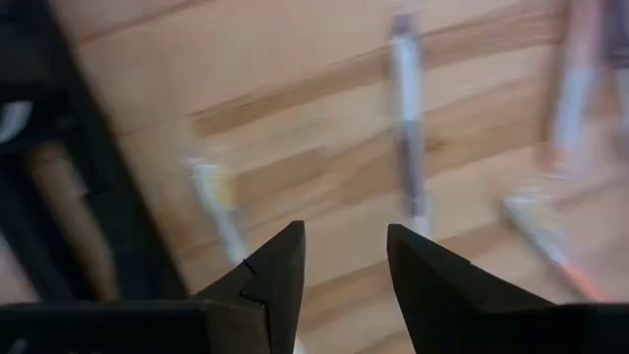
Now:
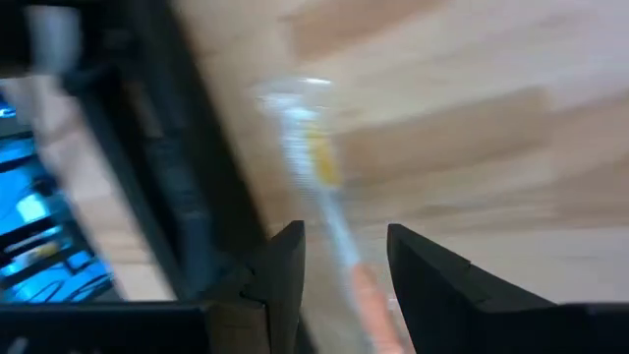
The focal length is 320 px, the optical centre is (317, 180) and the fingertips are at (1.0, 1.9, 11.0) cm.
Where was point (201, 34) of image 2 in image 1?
[117, 121]
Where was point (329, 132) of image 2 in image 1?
[224, 177]
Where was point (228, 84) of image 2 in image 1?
[142, 153]
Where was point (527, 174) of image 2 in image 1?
[322, 186]
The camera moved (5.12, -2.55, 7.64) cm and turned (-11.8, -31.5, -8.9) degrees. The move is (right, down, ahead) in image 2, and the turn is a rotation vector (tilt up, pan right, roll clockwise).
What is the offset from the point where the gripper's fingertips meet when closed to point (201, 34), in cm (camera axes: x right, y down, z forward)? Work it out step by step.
In image 1: (117, 121)
Lens distortion: small
Without the rotation = (117, 121) rotated by (11.8, 31.5, 8.9) degrees = (324, 48)
Shift in x = 324 - 201 = 123 px
Pixels from centre = 324 - 317 = 7 px
Depth = (focal length × move right - pixels from centre × move ahead) / shift = (320 × 5.12 - 7 × 7.64) / 123 = (1638.4 - 53.48) / 123 = 1584.92 / 123 = 12.9 cm
Right of the camera = (x - centre x) × depth / focal length = (201 - 317) × 12.9 / 320 = -4.7 cm
Down from the camera = (y - centre y) × depth / focal length = (34 - 180) × 12.9 / 320 = -5.9 cm
From the fingertips = (right, down, depth) - fingertips = (-4.7, -5.9, 12.9) - (1.0, 1.9, 11.0) = (-5.7, -7.8, 1.9) cm
Between the fingers? no
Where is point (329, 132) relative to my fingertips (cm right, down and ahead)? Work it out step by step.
In image 1: (224, 177)
Lens distortion: small
Without the rotation = (224, 177) rotated by (11.8, 31.5, 8.9) degrees = (412, 108)
Shift in x = 412 - 329 = 83 px
Pixels from centre = 412 - 317 = 95 px
Depth = (focal length × move right - pixels from centre × move ahead) / shift = (320 × 5.12 - 95 × 7.64) / 83 = (1638.4 - 725.8) / 83 = 912.6 / 83 = 11.0 cm
Right of the camera = (x - centre x) × depth / focal length = (329 - 317) × 11.0 / 320 = 0.4 cm
Down from the camera = (y - centre y) × depth / focal length = (132 - 180) × 11.0 / 320 = -1.6 cm
From the fingertips = (right, down, depth) - fingertips = (0.4, -1.6, 11.0) - (1.0, 1.9, 11.0) = (-0.6, -3.5, 0.0) cm
Between the fingers? no
